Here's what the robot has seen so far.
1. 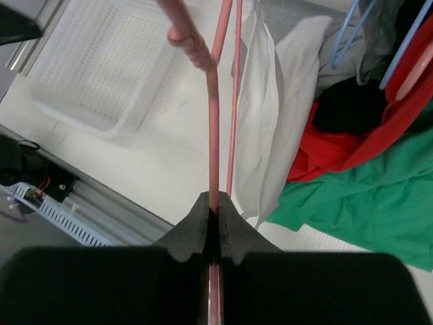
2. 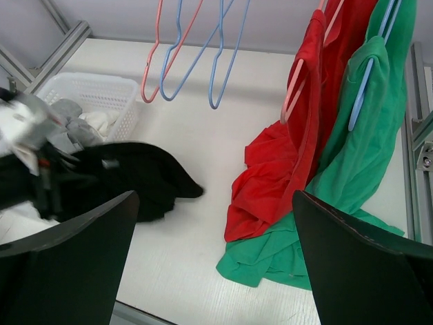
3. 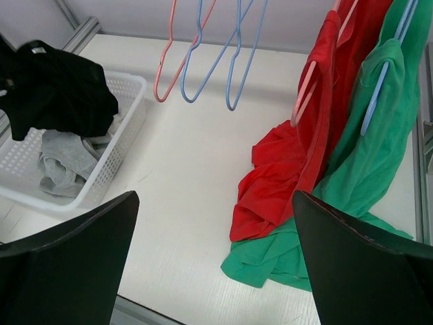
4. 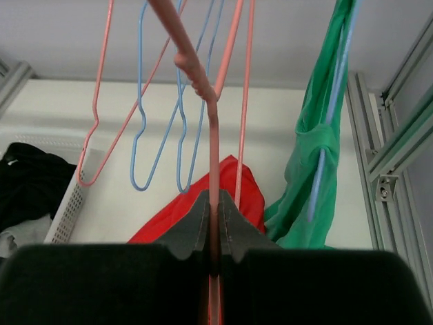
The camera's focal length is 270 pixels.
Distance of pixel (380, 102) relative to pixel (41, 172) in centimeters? 84.9cm
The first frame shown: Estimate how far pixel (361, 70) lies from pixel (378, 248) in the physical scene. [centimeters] 28.2cm
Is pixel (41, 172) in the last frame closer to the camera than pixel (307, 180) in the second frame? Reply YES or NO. NO
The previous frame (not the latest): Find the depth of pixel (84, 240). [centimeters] 9.1cm
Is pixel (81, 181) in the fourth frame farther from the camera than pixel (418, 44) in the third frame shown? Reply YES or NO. YES
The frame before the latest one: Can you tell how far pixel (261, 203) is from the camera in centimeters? 47.0cm
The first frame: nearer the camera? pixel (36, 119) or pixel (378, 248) pixel (378, 248)
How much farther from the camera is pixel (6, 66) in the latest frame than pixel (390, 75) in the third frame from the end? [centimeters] 43.8cm
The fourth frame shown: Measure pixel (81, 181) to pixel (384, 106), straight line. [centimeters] 77.6cm
